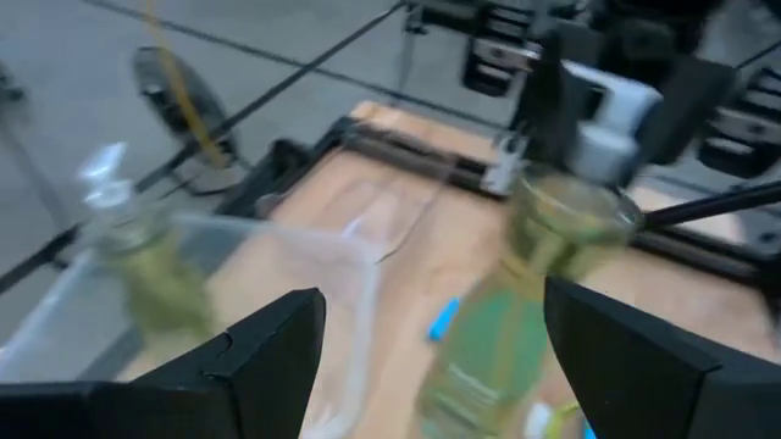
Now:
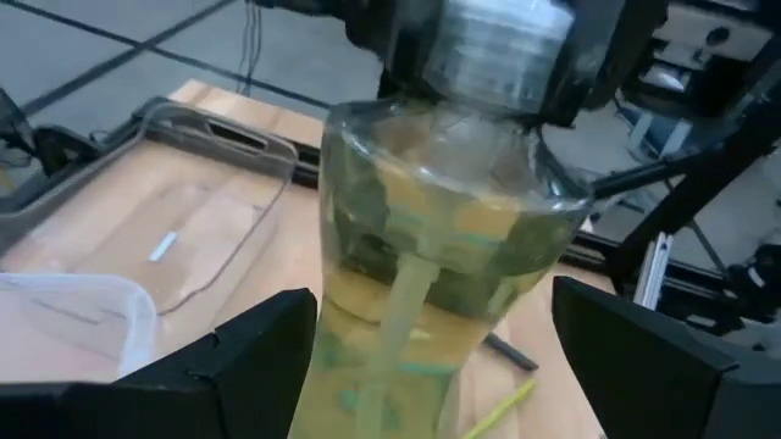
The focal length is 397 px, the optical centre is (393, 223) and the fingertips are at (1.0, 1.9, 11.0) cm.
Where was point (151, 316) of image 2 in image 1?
[371, 264]
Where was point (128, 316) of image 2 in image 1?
[358, 262]
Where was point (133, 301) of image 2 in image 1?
[360, 252]
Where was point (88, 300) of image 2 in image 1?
[329, 249]
